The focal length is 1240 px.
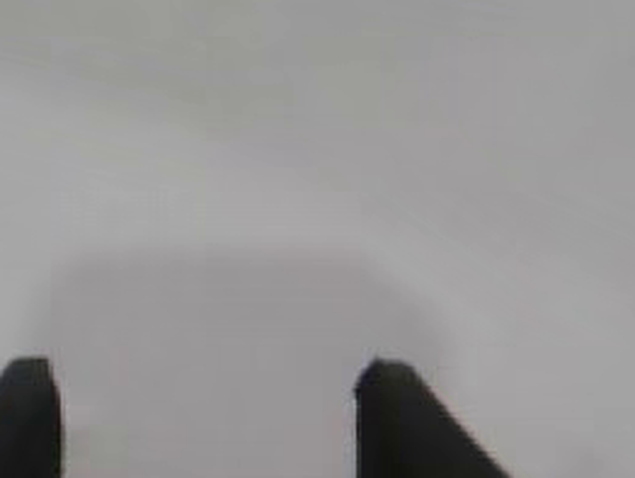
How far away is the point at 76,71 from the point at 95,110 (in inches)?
0.47

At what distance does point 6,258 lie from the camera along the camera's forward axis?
9.65 inches

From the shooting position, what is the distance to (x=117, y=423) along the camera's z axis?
0.787ft

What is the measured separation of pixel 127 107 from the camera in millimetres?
262

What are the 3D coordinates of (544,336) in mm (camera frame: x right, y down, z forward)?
(45, 19, 258)

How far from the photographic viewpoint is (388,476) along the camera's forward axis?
0.106 metres

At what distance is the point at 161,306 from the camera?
245 mm

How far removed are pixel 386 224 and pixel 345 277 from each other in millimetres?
16

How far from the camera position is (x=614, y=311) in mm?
264

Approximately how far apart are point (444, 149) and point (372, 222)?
0.027 metres

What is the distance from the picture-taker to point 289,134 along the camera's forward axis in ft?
0.873

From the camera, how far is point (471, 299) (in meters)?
0.258

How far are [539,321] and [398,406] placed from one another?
15.1 centimetres

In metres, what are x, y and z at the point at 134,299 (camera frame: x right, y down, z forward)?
(-0.036, 0.012, 0.245)

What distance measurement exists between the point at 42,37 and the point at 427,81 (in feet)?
0.288

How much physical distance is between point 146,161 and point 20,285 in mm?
36

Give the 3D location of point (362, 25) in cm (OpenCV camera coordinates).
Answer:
(1.1, -5.0, 28.9)

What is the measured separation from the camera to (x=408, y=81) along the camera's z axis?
0.282 meters
